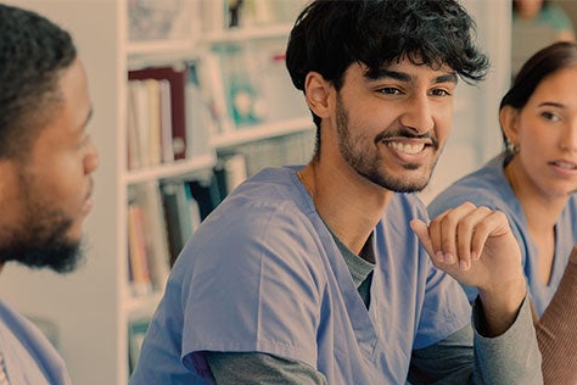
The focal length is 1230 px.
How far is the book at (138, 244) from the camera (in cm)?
346.5
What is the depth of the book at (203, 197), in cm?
381.1
